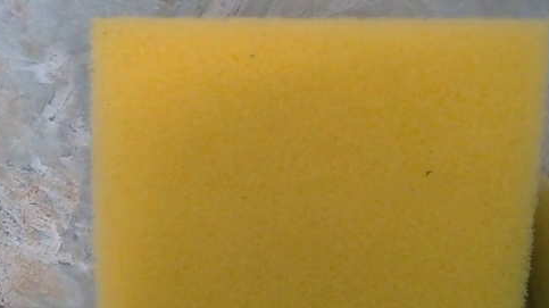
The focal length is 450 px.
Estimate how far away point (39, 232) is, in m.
0.102
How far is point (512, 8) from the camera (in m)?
0.087
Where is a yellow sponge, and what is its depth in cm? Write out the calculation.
Position in the image: (314, 185)
Endpoints: (97, 250), (527, 250)
Span in the image = 527 - 97 = 430 px
Actual span ~ 7.1 cm
Depth = focal length * actual span / span in the image = 450 * 7.1 / 430 = 7.4 cm
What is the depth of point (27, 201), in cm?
10.1
